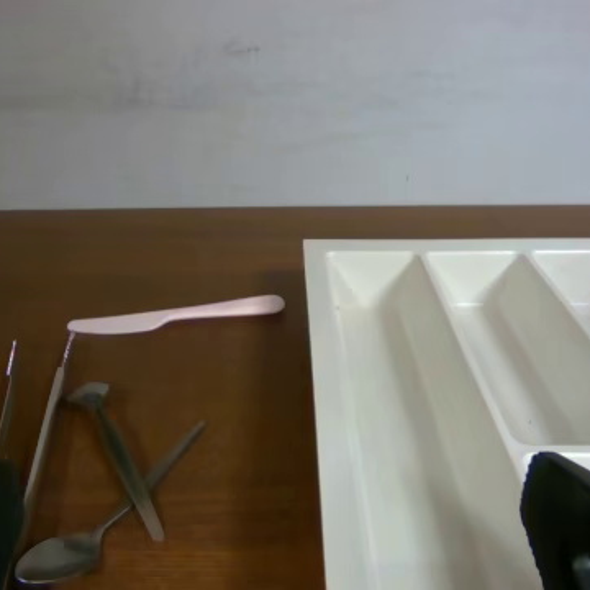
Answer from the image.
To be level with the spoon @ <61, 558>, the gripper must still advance 0.105 m.
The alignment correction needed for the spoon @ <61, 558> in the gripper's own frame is 0.105 m left and 0.157 m down.
